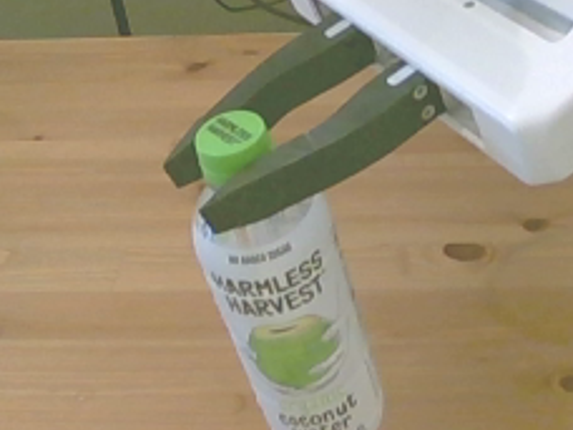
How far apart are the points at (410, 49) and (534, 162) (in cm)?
7.4
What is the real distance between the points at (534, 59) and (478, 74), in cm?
2.2
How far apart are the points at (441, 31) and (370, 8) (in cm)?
4.1
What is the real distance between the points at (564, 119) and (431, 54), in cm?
6.7
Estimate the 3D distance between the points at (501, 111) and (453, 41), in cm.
4.8
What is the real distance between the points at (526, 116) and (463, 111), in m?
0.058
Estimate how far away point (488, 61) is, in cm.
37.8
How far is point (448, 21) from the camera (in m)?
0.403
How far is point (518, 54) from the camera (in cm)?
37.6
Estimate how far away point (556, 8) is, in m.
0.392
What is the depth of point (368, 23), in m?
0.421
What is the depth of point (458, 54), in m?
0.386
